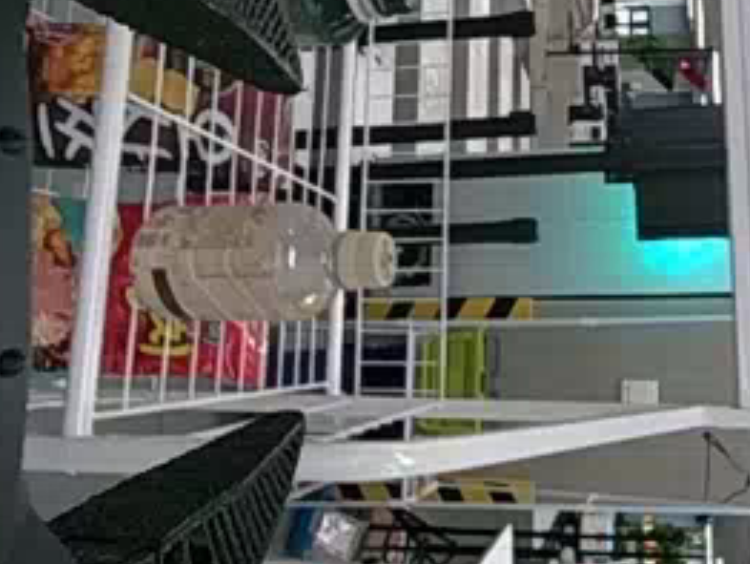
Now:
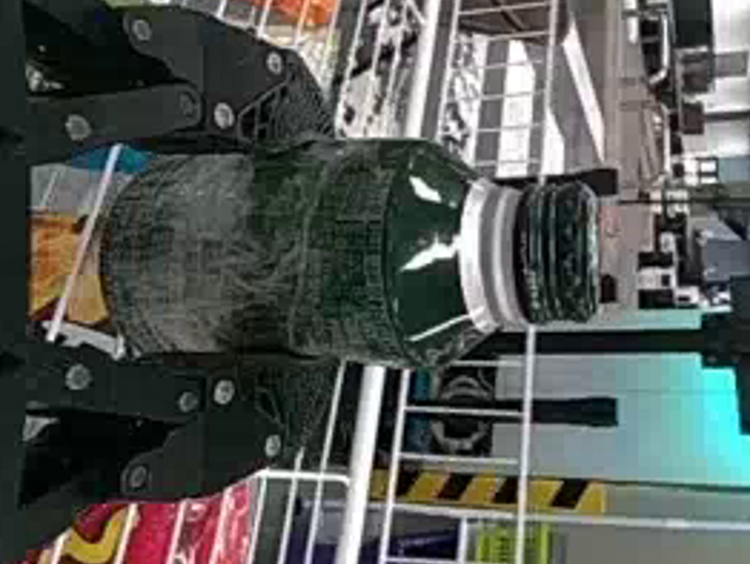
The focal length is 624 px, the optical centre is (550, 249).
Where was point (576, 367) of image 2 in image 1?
[504, 201]
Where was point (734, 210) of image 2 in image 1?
[663, 61]
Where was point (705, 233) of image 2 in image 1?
[634, 86]
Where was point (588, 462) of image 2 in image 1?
[514, 276]
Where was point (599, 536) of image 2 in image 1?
[527, 338]
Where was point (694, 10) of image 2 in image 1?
out of view
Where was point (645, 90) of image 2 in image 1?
out of view
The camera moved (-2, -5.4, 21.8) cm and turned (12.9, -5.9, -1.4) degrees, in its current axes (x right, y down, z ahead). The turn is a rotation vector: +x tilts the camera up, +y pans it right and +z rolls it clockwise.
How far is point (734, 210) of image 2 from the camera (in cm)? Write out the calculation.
Match in image 1: (663, 61)
Lens distortion: small
With the camera's turn undone = (663, 61) rotated by (-12.9, 5.9, 1.4) degrees = (728, 208)
Shift in x = 728 - 734 = -6 px, too small to triangulate
Depth: about 667.1 cm
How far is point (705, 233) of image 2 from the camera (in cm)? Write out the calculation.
Match in image 1: (634, 86)
Lens distortion: small
With the camera's turn undone = (634, 86) rotated by (-12.9, 5.9, 1.4) degrees = (699, 231)
Shift in x = 699 - 705 = -6 px, too small to triangulate
Depth: about 858.8 cm
